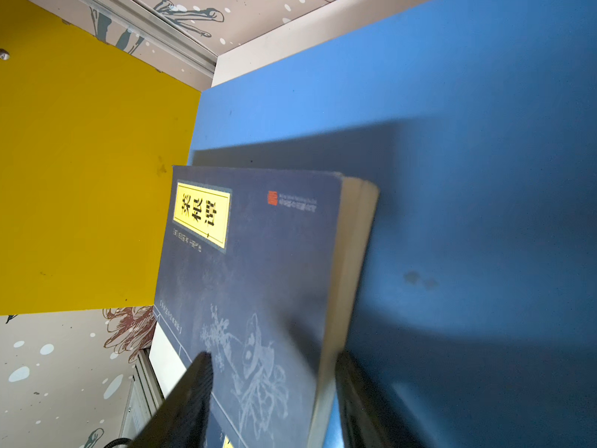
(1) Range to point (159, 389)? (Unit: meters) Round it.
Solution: Depth: 0.56 meters.
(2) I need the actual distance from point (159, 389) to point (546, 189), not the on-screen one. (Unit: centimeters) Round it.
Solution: Close to 73 centimeters.
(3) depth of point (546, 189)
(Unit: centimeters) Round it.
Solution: About 7 centimeters from the camera.
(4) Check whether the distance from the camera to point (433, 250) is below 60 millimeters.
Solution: No.
